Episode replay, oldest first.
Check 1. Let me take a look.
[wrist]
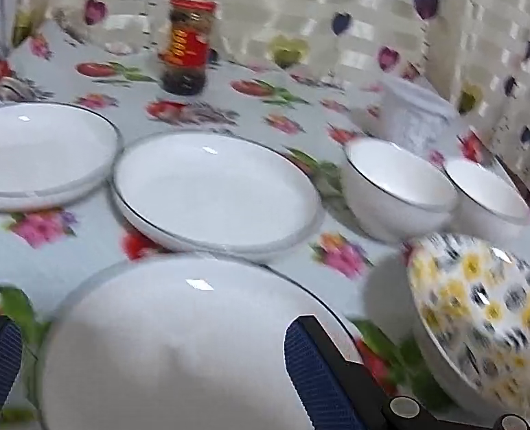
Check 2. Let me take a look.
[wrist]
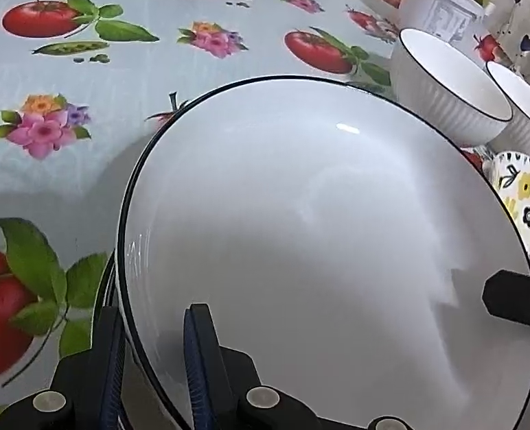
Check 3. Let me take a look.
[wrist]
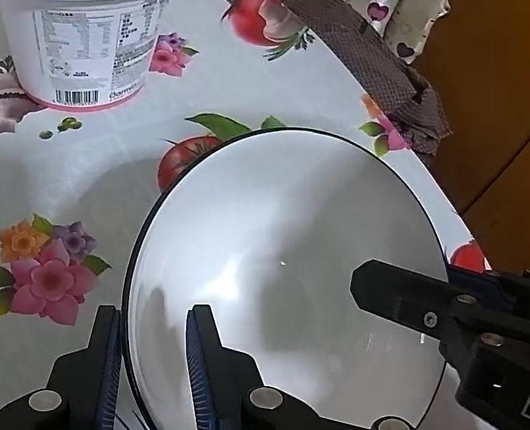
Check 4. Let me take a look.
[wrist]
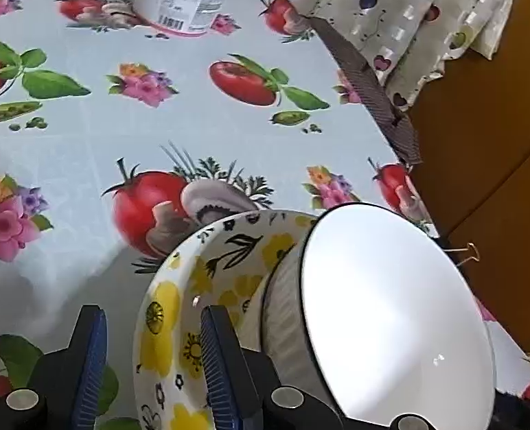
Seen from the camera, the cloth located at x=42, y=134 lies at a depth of 24.0 cm.
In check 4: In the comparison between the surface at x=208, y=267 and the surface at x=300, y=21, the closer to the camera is the surface at x=208, y=267.
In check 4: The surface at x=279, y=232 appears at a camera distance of 22.5 cm.
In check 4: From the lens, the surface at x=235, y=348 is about 9.8 cm away.
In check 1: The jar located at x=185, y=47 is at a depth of 52.8 cm.
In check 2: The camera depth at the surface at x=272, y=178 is 17.6 cm.
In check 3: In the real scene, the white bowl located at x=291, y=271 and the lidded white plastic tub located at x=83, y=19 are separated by 15.0 cm, point to point.
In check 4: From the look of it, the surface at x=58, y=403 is 7.2 cm from the camera.
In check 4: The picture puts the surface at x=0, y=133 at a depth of 22.4 cm.
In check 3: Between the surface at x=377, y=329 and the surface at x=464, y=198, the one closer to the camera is the surface at x=377, y=329.
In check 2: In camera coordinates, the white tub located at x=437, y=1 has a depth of 43.9 cm.
